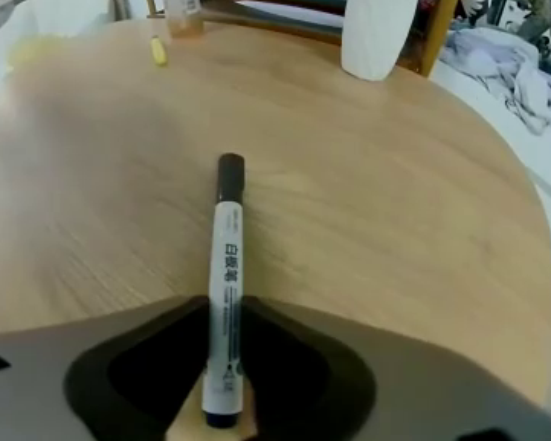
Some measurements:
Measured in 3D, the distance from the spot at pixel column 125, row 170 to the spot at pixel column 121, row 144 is 36 millimeters.
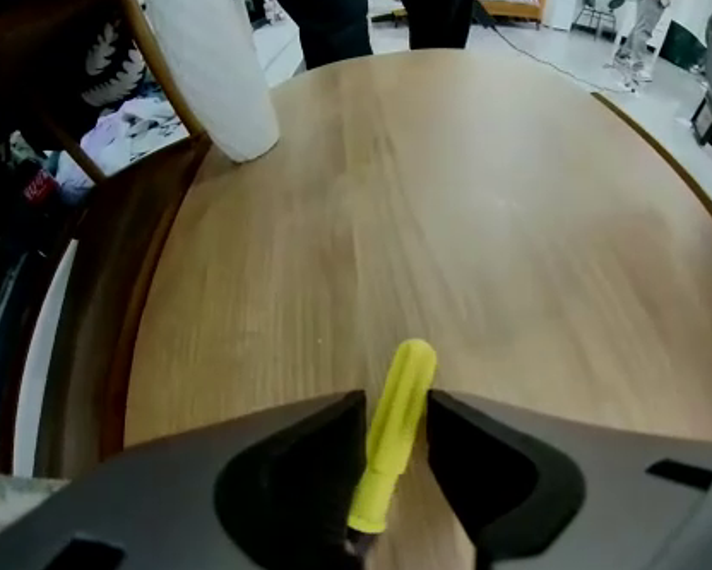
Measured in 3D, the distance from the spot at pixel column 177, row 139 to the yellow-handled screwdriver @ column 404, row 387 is 746 millimeters.
